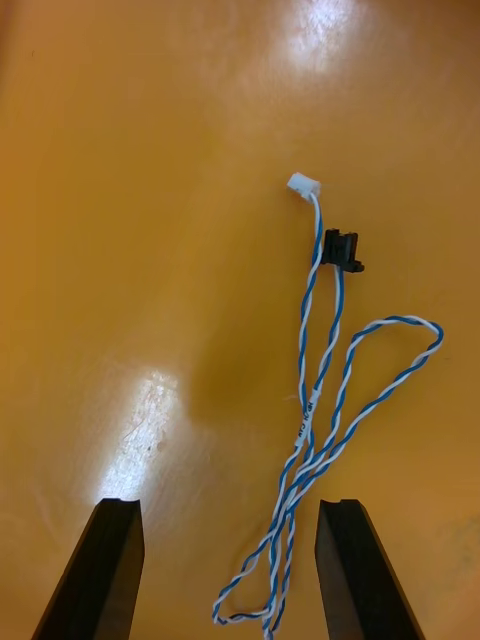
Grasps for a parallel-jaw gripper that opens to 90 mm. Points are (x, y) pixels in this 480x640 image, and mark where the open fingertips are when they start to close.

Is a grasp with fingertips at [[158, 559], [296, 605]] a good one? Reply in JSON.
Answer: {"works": true}

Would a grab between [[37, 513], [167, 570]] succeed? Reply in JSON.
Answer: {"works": false, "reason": "misses"}

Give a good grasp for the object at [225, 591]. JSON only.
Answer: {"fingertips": [[192, 565], [258, 595]]}

